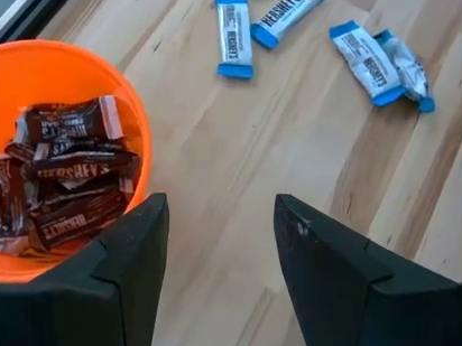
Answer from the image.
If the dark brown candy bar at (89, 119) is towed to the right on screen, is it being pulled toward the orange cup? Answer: no
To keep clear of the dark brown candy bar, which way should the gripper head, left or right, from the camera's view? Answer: right
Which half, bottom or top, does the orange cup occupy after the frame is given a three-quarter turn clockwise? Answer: bottom
